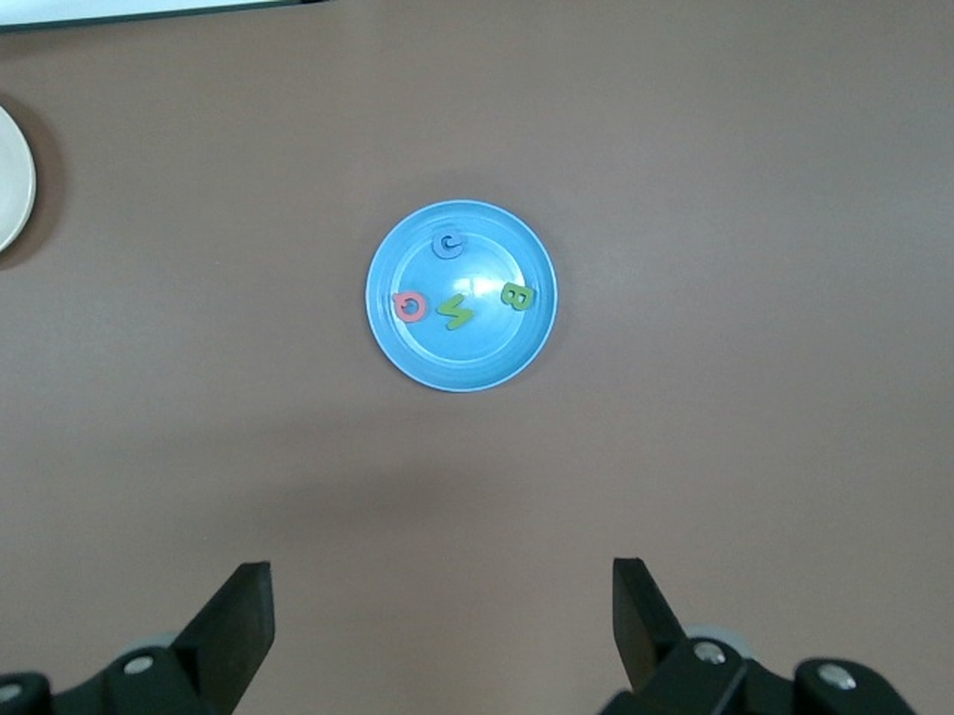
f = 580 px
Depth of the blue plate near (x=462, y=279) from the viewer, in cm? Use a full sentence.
Along the camera's viewing axis, the blue plate near (x=462, y=279) is 61.7 cm out.
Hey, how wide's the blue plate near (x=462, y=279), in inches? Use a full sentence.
The span of the blue plate near (x=462, y=279) from edge to edge is 7.9 in.
